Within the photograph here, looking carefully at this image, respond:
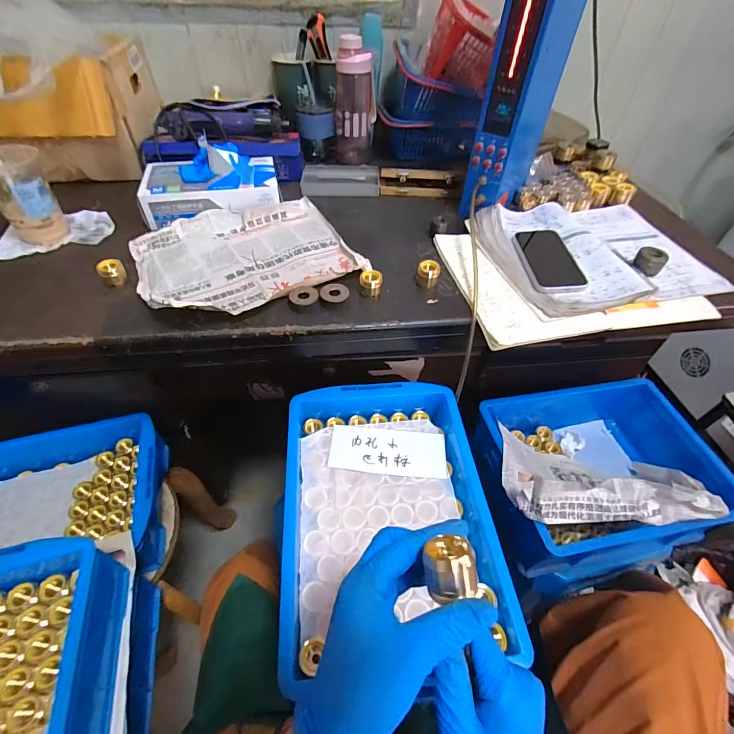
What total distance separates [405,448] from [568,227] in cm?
46.6

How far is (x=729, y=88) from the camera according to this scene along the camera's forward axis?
0.91 m

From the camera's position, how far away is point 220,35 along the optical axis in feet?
2.58

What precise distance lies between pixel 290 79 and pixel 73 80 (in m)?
0.39

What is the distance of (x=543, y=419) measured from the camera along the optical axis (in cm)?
75.6

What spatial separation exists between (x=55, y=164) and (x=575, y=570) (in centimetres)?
114.2

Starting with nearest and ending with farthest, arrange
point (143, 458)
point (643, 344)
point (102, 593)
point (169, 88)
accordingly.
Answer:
point (102, 593)
point (143, 458)
point (643, 344)
point (169, 88)

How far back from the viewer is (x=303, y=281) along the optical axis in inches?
21.75

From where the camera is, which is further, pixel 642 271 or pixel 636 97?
pixel 636 97

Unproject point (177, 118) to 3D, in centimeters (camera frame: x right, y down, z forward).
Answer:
(-34.4, -45.0, 69.0)

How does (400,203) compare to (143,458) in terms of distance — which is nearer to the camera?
(143,458)

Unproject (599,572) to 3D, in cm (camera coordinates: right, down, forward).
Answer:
(36.4, 32.1, 59.6)

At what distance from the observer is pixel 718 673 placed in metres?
0.38

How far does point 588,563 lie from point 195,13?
123.4 centimetres

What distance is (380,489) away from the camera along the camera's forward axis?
51.3 centimetres

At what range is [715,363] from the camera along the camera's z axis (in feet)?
3.86

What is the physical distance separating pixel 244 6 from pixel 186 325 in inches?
27.97

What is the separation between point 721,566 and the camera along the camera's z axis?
0.80 m

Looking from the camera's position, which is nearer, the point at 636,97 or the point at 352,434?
the point at 352,434

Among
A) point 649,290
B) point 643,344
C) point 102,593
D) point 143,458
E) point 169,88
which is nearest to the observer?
point 102,593

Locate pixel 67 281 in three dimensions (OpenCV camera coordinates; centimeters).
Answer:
(-45.7, -13.0, 58.0)

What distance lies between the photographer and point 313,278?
0.57 metres

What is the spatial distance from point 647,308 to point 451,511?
1.287 feet
